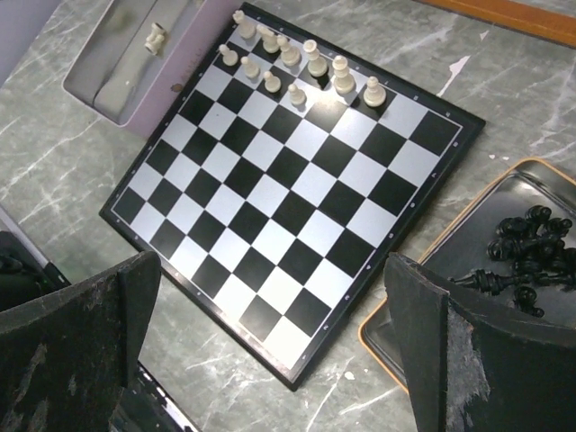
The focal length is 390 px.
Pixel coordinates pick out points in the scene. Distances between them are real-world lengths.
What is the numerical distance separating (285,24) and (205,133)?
0.140m

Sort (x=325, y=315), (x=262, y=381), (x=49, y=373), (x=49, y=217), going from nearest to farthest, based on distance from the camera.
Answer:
(x=49, y=373)
(x=325, y=315)
(x=262, y=381)
(x=49, y=217)

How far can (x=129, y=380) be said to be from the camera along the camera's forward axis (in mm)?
119

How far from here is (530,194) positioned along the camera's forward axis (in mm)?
321

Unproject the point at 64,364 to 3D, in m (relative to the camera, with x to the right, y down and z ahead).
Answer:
(-0.050, 0.033, 0.086)

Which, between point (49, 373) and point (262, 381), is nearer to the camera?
point (49, 373)

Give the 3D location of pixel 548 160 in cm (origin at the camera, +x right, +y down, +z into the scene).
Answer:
(21.7, -4.6, 32.4)

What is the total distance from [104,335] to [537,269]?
308 mm

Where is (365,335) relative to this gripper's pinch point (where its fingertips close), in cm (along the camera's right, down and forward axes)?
(7.3, 8.3, 18.3)

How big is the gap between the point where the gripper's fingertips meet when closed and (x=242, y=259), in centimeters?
22.3

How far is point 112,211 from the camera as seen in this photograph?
0.423 m

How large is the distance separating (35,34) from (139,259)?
57.9 centimetres

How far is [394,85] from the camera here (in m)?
0.356

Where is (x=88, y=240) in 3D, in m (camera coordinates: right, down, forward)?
(-0.229, 0.028, 0.444)

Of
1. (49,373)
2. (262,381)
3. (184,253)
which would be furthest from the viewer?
(184,253)

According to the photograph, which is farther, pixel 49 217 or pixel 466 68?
pixel 49 217

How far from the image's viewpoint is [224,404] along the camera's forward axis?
366mm

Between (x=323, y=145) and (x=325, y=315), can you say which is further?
(x=323, y=145)

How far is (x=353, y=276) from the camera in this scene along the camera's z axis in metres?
0.337

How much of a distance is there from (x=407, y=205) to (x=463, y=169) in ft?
0.200

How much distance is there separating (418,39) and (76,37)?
1.423 ft

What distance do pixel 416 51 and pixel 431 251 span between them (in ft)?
0.636

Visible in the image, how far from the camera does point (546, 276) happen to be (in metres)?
0.299

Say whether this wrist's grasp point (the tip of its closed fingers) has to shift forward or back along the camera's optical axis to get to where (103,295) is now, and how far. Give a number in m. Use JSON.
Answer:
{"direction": "back", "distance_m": 0.045}

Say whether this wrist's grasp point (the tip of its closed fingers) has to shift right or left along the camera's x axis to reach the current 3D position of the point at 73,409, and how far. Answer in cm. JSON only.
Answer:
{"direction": "left", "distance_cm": 4.3}

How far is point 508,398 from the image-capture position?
0.067 meters

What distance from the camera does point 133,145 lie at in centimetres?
45.1
